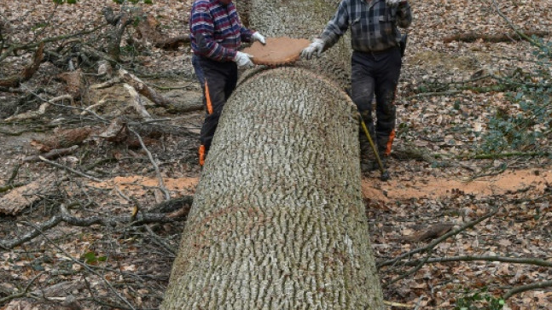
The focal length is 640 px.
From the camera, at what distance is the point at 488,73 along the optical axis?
7457mm

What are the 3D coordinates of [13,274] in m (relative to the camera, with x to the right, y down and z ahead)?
(-1.71, 0.78, 4.15)

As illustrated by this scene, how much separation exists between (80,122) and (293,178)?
3.76 metres

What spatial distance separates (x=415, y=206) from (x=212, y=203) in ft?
7.54

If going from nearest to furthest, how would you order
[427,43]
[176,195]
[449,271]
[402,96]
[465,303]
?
[465,303]
[449,271]
[176,195]
[402,96]
[427,43]

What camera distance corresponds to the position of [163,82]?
27.2 ft

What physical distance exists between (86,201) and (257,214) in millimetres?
2293

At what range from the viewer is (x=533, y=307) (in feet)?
12.6

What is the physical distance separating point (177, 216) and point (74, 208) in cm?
95

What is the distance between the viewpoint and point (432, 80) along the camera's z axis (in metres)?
7.86

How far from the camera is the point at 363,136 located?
6.07m

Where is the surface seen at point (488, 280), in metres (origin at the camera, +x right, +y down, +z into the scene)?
(1.38, 0.81, 4.11)

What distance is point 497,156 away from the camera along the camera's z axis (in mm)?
5342

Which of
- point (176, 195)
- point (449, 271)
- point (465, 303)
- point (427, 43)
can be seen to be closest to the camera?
point (465, 303)

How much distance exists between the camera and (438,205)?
5358 millimetres

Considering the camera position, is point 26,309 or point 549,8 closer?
point 26,309

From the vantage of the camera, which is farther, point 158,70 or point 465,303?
point 158,70

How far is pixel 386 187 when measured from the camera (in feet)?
19.1

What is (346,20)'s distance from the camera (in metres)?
5.67

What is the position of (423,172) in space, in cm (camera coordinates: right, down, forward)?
(141, 16, 607)

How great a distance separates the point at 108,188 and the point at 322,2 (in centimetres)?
345

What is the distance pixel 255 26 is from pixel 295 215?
3.98 meters
